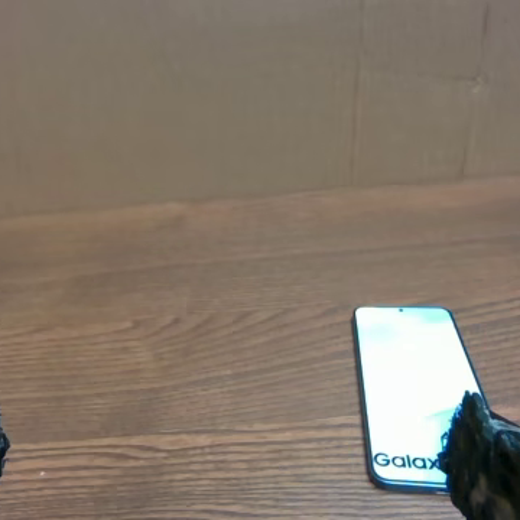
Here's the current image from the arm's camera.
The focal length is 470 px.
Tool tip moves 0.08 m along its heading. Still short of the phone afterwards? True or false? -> True
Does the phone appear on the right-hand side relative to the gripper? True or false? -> True
